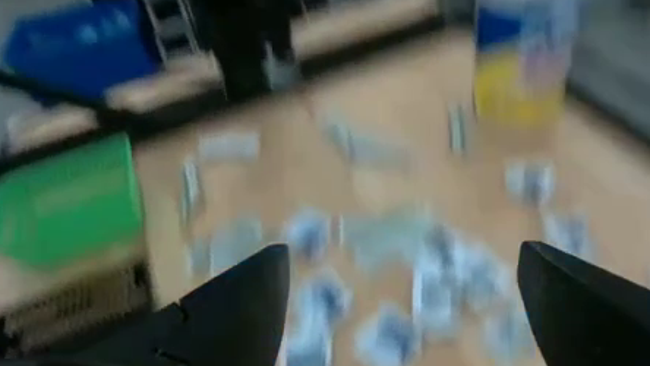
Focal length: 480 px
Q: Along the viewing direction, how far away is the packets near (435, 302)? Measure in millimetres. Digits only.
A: 419
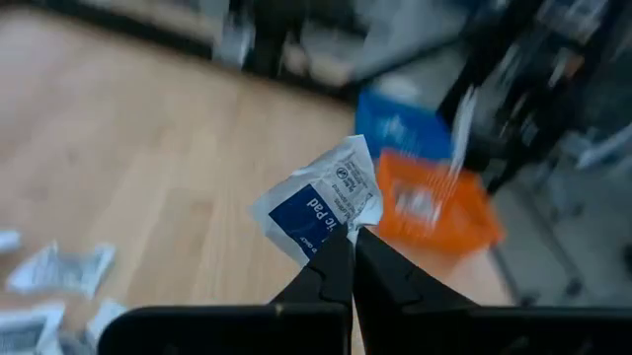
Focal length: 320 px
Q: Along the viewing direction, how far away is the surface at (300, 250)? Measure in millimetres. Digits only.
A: 121
